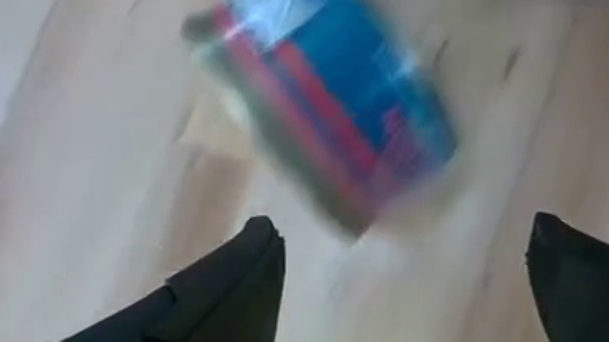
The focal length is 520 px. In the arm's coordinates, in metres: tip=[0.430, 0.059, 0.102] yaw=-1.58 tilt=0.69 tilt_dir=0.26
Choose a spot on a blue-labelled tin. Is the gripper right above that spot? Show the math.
Blue-labelled tin: at (304, 50)
Where the gripper would land: (434, 276)
Gap right in the image ≈ -0.022 m
Gap up in the image ≈ 0.047 m
Image right, in the arm's axes = (cos(yaw), sin(yaw)) = (cos(-1.58), sin(-1.58)) = (-0.009, -1.000)
Image up, in the arm's axes = (-sin(yaw), cos(yaw)) = (1.000, -0.009)
Move = gap right * image right + gap up * image up = -0.022 * (-0.009, -1.000) + 0.047 * (1.000, -0.009) = (0.047, 0.022) m
New position = tip + move = (0.430, 0.059) + (0.047, 0.022) = (0.477, 0.081) m
Distance to move = sqrt(0.047^2 + 0.022^2) = 0.052 m
Lined up (within 0.02 m)? 0.052 >= 0.02, so no
